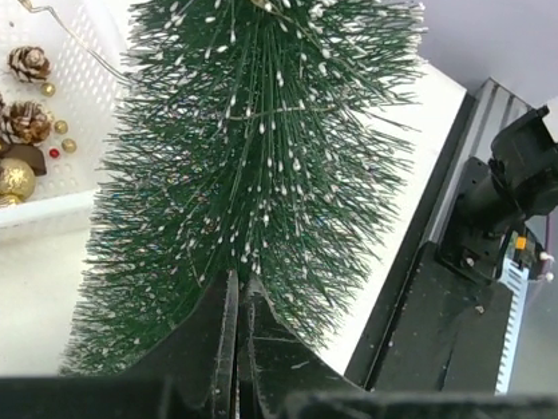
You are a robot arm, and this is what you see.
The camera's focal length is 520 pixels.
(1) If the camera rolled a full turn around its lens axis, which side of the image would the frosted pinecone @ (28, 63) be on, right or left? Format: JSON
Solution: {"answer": "left"}
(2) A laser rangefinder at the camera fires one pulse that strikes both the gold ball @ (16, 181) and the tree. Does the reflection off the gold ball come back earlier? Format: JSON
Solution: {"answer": "no"}
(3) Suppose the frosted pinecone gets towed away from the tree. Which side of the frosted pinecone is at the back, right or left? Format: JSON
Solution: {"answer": "right"}
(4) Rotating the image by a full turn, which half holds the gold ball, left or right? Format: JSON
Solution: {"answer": "left"}
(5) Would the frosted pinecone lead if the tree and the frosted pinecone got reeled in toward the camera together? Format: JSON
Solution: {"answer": "no"}
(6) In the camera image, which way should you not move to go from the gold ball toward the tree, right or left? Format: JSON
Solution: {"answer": "left"}
